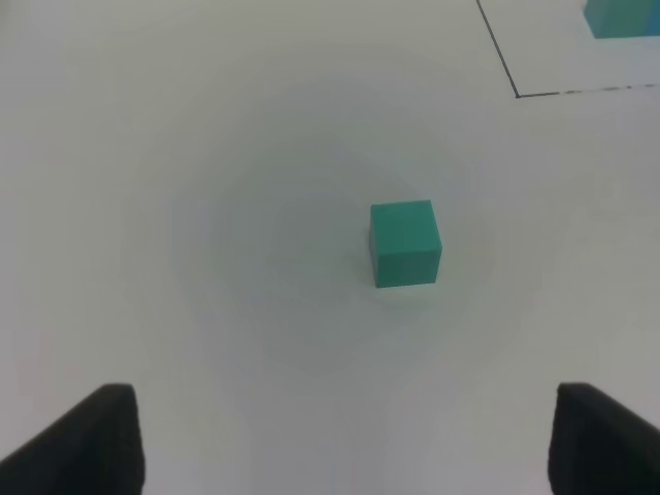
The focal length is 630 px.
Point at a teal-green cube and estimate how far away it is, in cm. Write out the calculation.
Location: (404, 242)
Edge pixels: (401, 202), (409, 285)
Apparent size = √((409 - 401)² + (285 - 202)²) = 83 px
Actual size ≈ 5.6 cm
Depth = focal length · actual size / apparent size = 630 · 5.6 / 83 = 42.5 cm
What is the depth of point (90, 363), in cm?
39.6
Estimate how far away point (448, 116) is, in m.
0.518
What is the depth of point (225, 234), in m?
0.453
